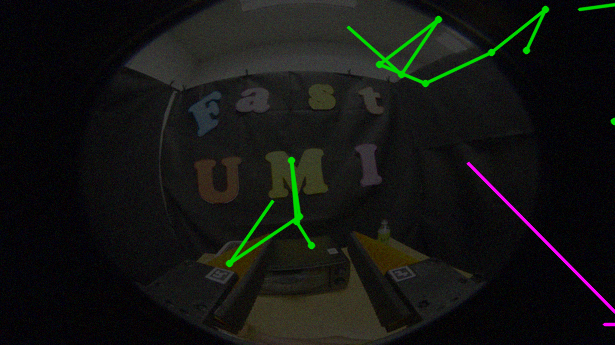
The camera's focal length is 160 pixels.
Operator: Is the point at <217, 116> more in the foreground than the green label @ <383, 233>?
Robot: No.
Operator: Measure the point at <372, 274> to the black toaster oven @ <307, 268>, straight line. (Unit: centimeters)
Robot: 36.5 cm.
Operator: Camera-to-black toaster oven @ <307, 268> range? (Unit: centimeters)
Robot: 36.8 cm.
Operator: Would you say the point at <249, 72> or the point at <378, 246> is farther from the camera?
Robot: The point at <249, 72>.
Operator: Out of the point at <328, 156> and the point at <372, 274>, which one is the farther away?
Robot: The point at <328, 156>.
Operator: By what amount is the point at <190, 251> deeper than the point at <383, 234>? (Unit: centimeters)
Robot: 9.6 cm.
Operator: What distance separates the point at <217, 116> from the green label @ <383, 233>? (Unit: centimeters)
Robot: 124.4 cm.
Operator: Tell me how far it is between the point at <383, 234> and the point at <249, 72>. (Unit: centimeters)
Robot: 156.6 cm.
